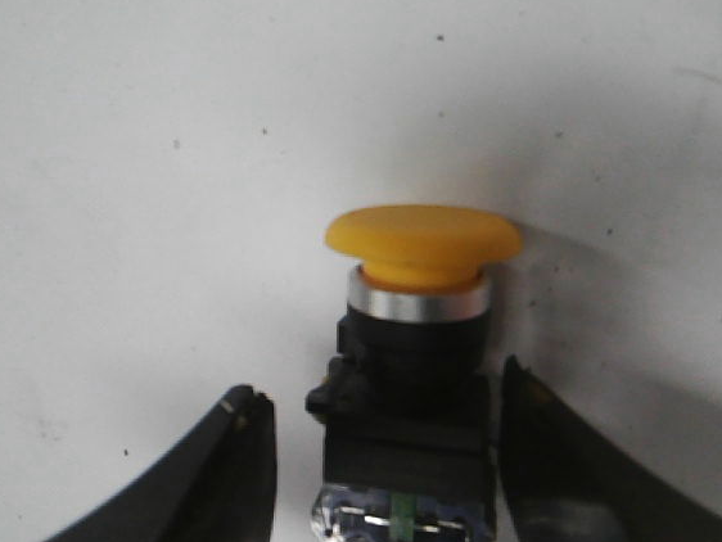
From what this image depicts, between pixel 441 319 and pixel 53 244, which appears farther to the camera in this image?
pixel 53 244

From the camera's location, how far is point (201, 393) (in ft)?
0.52

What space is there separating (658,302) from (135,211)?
0.391 feet

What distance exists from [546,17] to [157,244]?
0.10 metres

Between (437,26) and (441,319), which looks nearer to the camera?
(441,319)

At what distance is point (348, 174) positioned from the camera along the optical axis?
0.460ft

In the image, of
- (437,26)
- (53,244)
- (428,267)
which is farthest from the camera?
(53,244)

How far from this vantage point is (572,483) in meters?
0.08

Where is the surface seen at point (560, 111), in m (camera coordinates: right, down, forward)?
(0.041, -0.033, 0.130)

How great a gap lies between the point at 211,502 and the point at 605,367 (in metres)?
0.09

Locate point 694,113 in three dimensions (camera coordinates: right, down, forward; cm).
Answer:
(6.6, -3.1, 12.5)

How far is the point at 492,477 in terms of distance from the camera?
114 millimetres

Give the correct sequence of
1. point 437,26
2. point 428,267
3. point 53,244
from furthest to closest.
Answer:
point 53,244
point 437,26
point 428,267

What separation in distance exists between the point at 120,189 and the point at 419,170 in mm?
71

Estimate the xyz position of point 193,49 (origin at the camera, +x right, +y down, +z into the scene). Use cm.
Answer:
(-3.7, -4.9, 14.1)

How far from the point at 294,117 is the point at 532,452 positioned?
0.281 ft

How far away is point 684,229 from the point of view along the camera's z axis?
0.425 feet

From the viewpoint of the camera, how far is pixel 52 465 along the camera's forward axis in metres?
0.17

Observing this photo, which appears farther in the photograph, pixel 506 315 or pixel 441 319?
pixel 506 315

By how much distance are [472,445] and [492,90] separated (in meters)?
0.07

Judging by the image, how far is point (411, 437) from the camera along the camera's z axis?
0.355 ft

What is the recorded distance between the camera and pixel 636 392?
0.14 metres

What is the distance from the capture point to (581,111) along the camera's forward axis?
0.423ft
